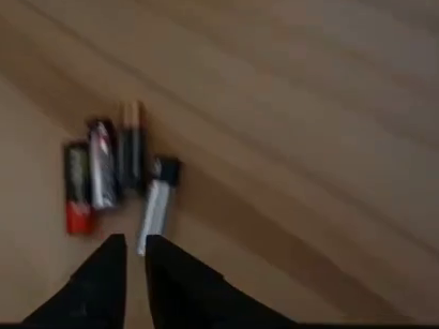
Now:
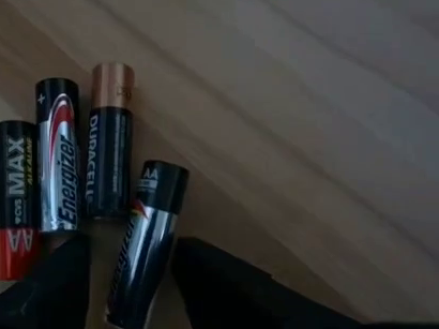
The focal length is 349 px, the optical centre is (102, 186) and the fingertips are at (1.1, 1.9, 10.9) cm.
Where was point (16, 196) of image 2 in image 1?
[77, 184]
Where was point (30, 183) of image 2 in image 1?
[85, 177]
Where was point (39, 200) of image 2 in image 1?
[90, 186]
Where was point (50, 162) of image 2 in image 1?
[96, 164]
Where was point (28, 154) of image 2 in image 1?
[83, 161]
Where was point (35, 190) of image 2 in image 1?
[88, 180]
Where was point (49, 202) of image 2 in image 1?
[96, 187]
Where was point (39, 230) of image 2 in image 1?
[91, 203]
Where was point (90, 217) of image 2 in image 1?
[121, 192]
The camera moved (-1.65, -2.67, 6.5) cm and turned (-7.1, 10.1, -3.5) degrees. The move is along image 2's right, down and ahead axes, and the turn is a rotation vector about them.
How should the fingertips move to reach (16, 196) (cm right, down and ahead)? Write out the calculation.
Match in image 1: (77, 184)
Lens distortion: small
With the camera's turn undone = (77, 184) rotated by (7.1, -10.1, 3.5) degrees = (15, 136)
Parallax in y = 136 - 196 = -60 px
Pixels from centre = 136 - 186 = -50 px
Depth = (focal length * move down - pixels from centre * move ahead) / parallax = (349 * (-2.67) - (-50) * 6.5) / (-60) = (-931.83 - (-325)) / (-60) = -606.83 / (-60) = 10.1 cm
Right of the camera = (x - centre x) * depth / focal length = (16 - 102) * 10.1 / 349 = -2.5 cm
Down from the camera = (y - centre y) * depth / focal length = (196 - 186) * 10.1 / 349 = 0.3 cm
Offset = (right, down, depth) - fingertips = (-2.5, 0.3, 10.1) - (1.1, 1.9, 10.9) = (-3.6, -1.6, -0.8) cm
Is that point where the fingertips would close? maybe
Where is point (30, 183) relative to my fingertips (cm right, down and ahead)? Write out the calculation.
Match in image 1: (85, 177)
Lens distortion: small
With the camera's turn undone = (85, 177) rotated by (7.1, -10.1, 3.5) degrees = (24, 130)
Parallax in y = 130 - 183 = -53 px
Pixels from centre = 130 - 186 = -56 px
Depth = (focal length * move down - pixels from centre * move ahead) / parallax = (349 * (-2.67) - (-56) * 6.5) / (-53) = (-931.83 - (-364)) / (-53) = -567.83 / (-53) = 10.7 cm
Right of the camera = (x - centre x) * depth / focal length = (30 - 102) * 10.7 / 349 = -2.2 cm
Down from the camera = (y - centre y) * depth / focal length = (183 - 186) * 10.7 / 349 = -0.1 cm
Offset = (right, down, depth) - fingertips = (-2.2, -0.1, 10.7) - (1.1, 1.9, 10.9) = (-3.3, -2.0, -0.2) cm
Is that point where the fingertips would close? no
